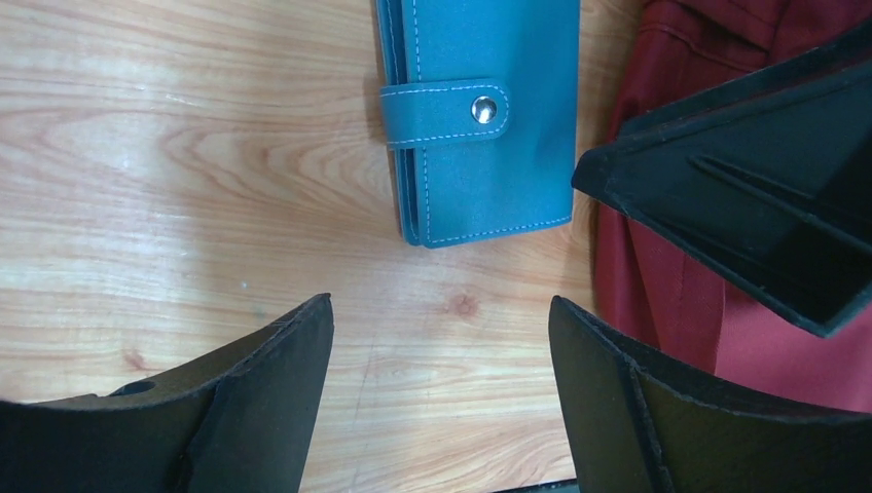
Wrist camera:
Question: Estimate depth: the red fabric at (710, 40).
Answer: 7.2 inches

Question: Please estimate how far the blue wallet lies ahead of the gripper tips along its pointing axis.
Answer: 2.5 inches

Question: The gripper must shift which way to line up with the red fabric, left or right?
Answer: right

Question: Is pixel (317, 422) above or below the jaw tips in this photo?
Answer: below

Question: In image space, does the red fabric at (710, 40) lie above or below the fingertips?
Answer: above

